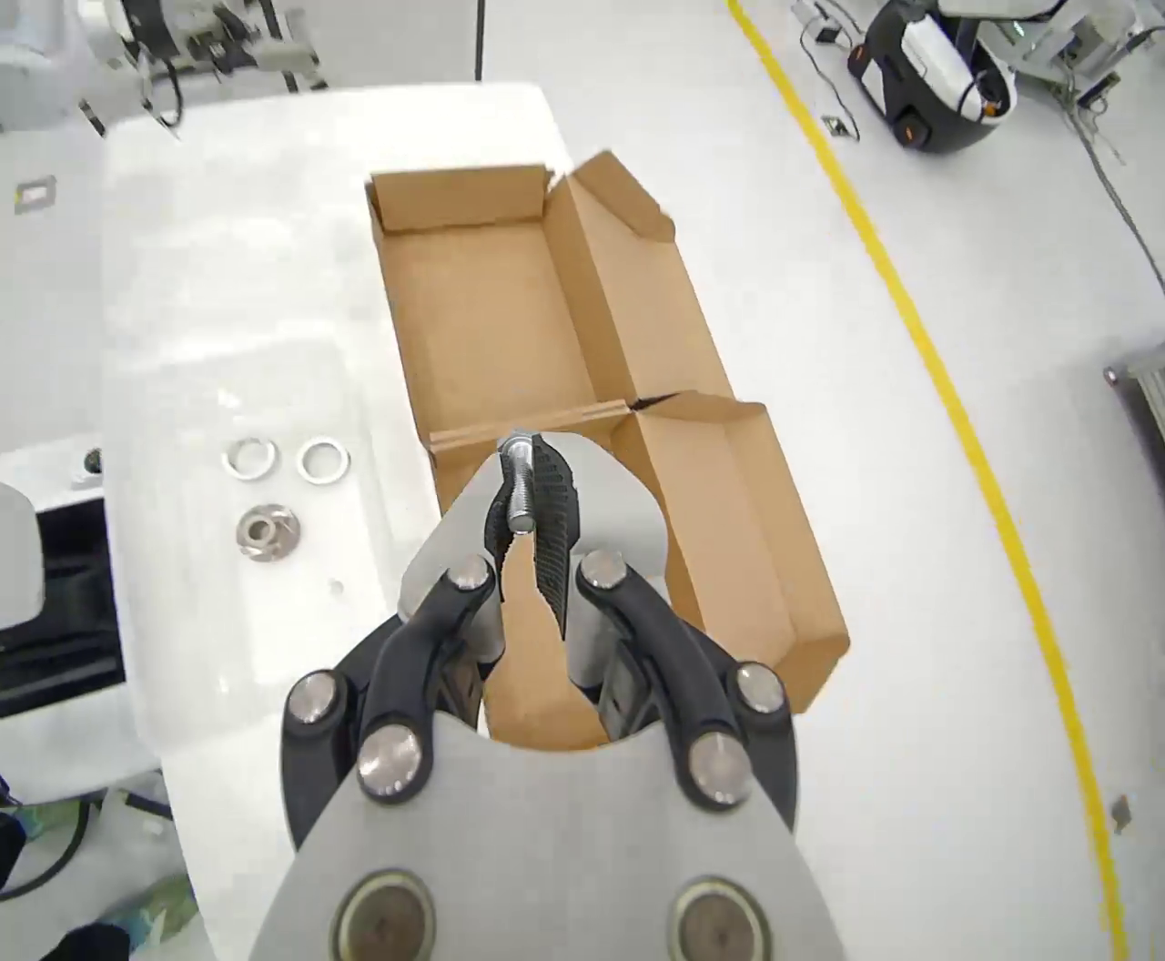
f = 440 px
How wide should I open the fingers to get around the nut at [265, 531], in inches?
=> 2.3 in
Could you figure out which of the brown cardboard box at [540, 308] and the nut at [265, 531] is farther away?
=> the brown cardboard box
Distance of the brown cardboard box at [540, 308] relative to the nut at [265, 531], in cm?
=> 38.3 cm
